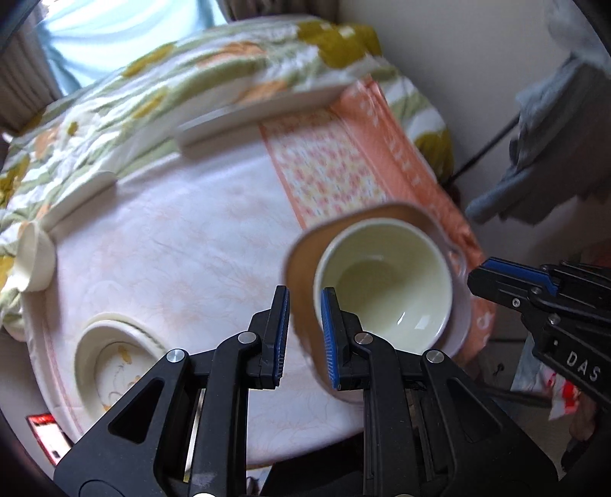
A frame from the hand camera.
<question>Tell me the distance from the camera to pixel <340, 103>. Measure in mm. No need to be exact.</question>
<answer>Along the camera's viewing axis, pixel <340, 103> is 295 millimetres out.</answer>
<question>Depth to pixel <406, 126>, please. Measure in mm. No need to be exact.</question>
<answer>Pixel <406, 126> lies at roughly 535 millimetres from the camera.</answer>
<question>Figure out whether pixel <172, 173> or pixel <328, 117> is nearer the camera.</question>
<answer>In the comparison between pixel <328, 117> and pixel <172, 173>, the closer to the camera is pixel <172, 173>.</answer>
<question>Camera-wise, pixel <122, 156> or pixel <109, 218>, which is closer?</question>
<answer>Between pixel <122, 156> and pixel <109, 218>, the one that comes first in depth is pixel <109, 218>.</answer>
